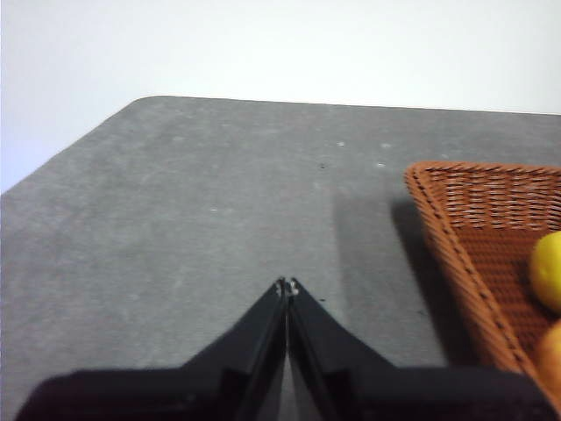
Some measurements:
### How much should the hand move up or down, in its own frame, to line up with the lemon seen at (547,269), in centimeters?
6.2 centimeters down

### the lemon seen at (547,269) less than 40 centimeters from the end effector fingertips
yes

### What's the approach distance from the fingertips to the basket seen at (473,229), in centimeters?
23.3 centimeters

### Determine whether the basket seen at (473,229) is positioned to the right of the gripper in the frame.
yes

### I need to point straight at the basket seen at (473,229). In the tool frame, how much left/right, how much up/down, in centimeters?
17.6 centimeters to the right and 7.7 centimeters down

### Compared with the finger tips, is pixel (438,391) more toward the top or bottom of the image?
bottom

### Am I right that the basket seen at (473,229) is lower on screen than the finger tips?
no

